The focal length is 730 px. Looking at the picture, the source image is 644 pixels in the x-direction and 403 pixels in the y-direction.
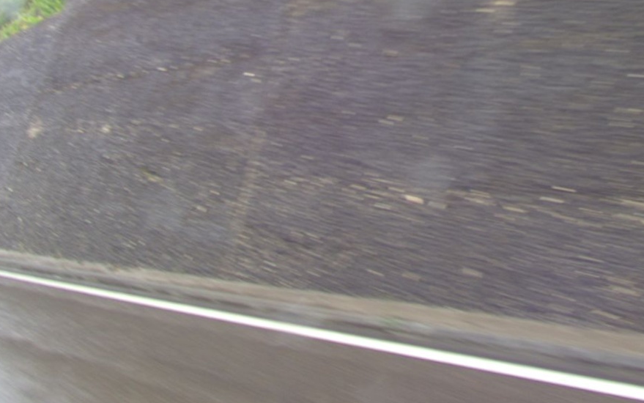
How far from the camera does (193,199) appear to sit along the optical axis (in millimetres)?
12380

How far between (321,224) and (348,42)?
2608 millimetres

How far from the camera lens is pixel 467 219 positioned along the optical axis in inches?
331

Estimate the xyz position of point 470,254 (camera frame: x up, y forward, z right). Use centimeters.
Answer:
(-58, 820, 169)

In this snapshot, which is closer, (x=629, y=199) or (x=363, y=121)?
(x=629, y=199)

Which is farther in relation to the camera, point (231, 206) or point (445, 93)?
point (231, 206)

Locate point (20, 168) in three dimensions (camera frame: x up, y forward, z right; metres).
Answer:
(0.83, 18.69, -7.54)

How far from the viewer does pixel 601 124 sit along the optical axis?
7.49m

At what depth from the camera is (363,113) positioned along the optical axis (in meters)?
9.97

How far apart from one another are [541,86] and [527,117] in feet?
1.19

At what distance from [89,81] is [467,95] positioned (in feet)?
35.5

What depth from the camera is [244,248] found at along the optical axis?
11.2m

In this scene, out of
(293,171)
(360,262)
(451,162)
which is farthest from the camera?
(293,171)

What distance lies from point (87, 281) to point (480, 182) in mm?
7601

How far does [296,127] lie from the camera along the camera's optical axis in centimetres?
1089

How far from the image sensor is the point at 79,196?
15617 mm

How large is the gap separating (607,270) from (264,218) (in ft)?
17.6

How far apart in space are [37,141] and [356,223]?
1162 cm

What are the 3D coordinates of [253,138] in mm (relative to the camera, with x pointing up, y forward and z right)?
(966, 11612, -1074)

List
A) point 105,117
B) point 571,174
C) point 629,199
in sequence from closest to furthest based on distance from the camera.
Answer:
1. point 629,199
2. point 571,174
3. point 105,117

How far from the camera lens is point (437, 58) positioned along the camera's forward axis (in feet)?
30.3

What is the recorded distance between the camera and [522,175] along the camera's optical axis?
7934 mm

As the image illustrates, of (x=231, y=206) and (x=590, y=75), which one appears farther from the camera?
(x=231, y=206)
